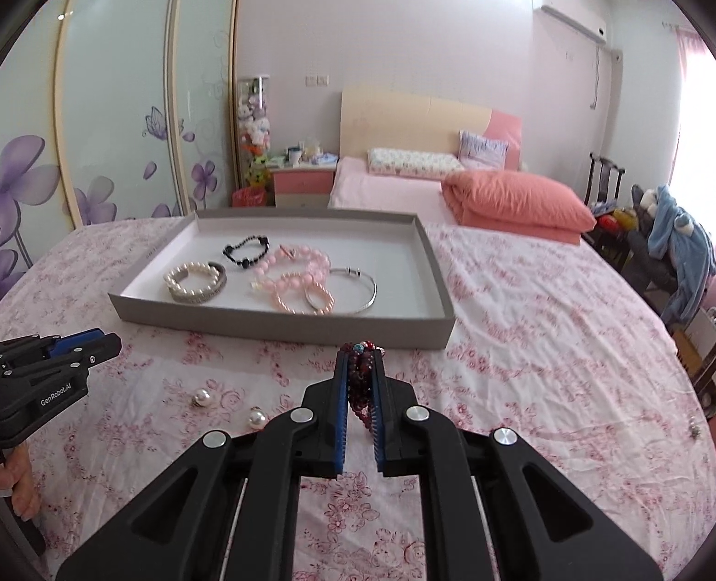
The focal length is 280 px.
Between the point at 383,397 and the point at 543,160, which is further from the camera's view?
the point at 543,160

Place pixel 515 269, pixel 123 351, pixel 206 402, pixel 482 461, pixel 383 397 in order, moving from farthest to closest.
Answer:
pixel 515 269
pixel 123 351
pixel 206 402
pixel 383 397
pixel 482 461

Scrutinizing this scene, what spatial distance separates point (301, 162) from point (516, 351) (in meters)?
1.994

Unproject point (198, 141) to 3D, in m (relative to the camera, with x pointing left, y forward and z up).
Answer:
(1.029, 1.433, 0.953)

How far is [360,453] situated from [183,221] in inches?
14.30

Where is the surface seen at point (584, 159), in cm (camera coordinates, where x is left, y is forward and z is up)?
(-223.7, 191.5, 128.9)

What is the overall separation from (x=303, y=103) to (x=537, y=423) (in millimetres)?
2326

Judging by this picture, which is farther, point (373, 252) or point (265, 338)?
point (373, 252)

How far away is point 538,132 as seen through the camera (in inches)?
72.46

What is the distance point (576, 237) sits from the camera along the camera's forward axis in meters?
1.037

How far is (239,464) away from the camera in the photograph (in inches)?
2.48

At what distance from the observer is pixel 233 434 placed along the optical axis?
6.04 inches

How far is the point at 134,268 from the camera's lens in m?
0.243

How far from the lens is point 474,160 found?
1859 millimetres

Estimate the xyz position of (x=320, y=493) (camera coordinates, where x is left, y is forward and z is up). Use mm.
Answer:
(21, 129, -115)

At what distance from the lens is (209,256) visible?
317 millimetres

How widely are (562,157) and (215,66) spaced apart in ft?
9.888

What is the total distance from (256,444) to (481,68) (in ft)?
8.363

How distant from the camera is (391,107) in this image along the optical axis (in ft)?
5.862

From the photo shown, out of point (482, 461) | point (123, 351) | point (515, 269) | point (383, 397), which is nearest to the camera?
point (482, 461)

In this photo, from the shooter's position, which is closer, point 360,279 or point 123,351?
point 123,351

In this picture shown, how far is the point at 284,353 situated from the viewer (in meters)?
0.213

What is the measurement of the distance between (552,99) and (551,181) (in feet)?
4.766
